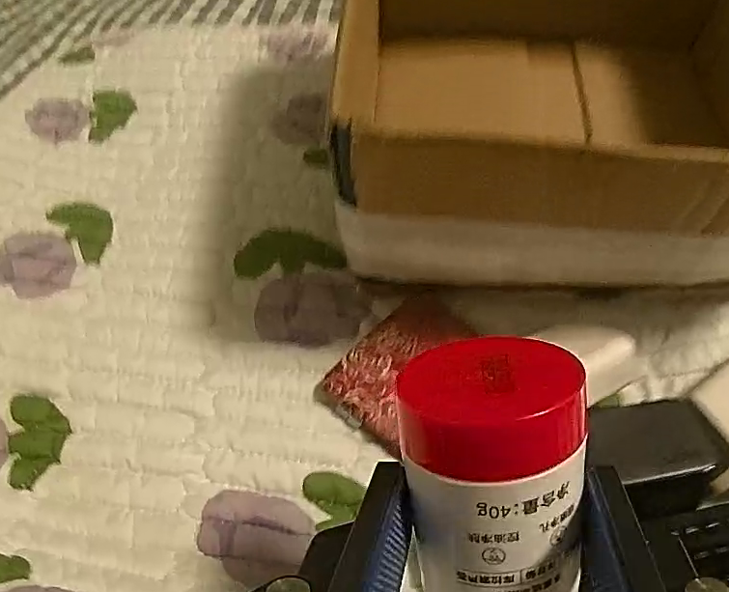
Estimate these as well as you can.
Of the two, the spot at column 462, row 244 and the spot at column 418, row 439, the one nearest the camera is the spot at column 418, row 439.
Of the two, the spot at column 576, row 238 and the spot at column 152, row 559, the one nearest the camera is the spot at column 152, row 559.
Of the two, the spot at column 251, row 408 and the spot at column 146, row 45, the one nearest the camera is the spot at column 251, row 408.
The range from the camera to the spot at column 454, row 123 is 30.7 cm.
Between the spot at column 251, row 408 and the spot at column 146, row 45, the distance is 26.7 cm.
